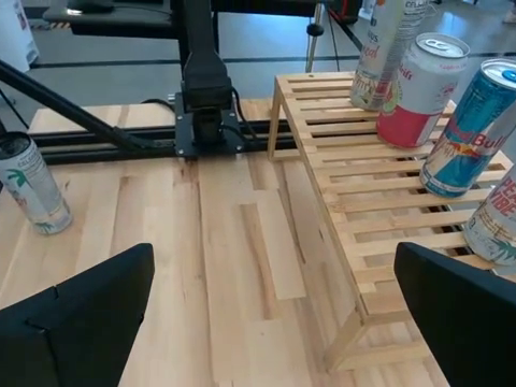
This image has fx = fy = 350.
<question>Scanning the photo from the right edge inward, does the blue can at (507, 85) show up later than the tall white can at (400, 37)?</question>
<answer>no</answer>
<question>Which direction word would guide someone correctly about where the tall white can at (400, 37) is relative to the blue can at (507, 85), right or left?</question>
<answer>left</answer>
